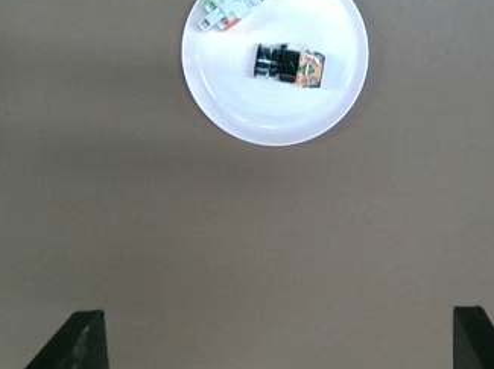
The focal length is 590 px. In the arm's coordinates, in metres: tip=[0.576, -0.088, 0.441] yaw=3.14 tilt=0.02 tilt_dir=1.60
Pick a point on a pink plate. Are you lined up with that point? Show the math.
Pink plate: pixel (275, 113)
Going straight down, the gripper lands at: (303, 105)
Offset right in the picture: about -0.028 m
Offset up in the picture: about -0.008 m
Picture right, in the arm's axes = (cos(yaw), sin(yaw)) = (cos(3.14), sin(3.14)) = (-1.000, 0.002)
Picture up, in the arm's axes = (-sin(yaw), cos(yaw)) = (-0.002, -1.000)
Move = offset right * picture right + offset up * picture up = -0.028 * (-1.000, 0.002) + (-0.008) * (-0.002, -1.000) = (0.028, 0.008) m
Goal = tip + move = (0.576, -0.088) + (0.028, 0.008) = (0.604, -0.080) m
Length of the move = sqrt(0.028^2 + 0.008^2) = 0.029 m
Lined up (within 0.02 m)? 0.029 >= 0.02, so no
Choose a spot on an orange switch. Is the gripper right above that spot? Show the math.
Orange switch: pixel (289, 66)
Going straight down, the gripper lands at: (303, 105)
Offset right in the picture: about -0.013 m
Offset up in the picture: about 0.041 m
Picture right, in the arm's axes = (cos(yaw), sin(yaw)) = (cos(3.14), sin(3.14)) = (-1.000, 0.002)
Picture up, in the arm's axes = (-sin(yaw), cos(yaw)) = (-0.002, -1.000)
Move = offset right * picture right + offset up * picture up = -0.013 * (-1.000, 0.002) + 0.041 * (-0.002, -1.000) = (0.013, -0.041) m
Goal = tip + move = (0.576, -0.088) + (0.013, -0.041) = (0.589, -0.129) m
Length of the move = sqrt(0.013^2 + (-0.041)^2) = 0.043 m
Lined up (within 0.02 m)? 0.043 >= 0.02, so no
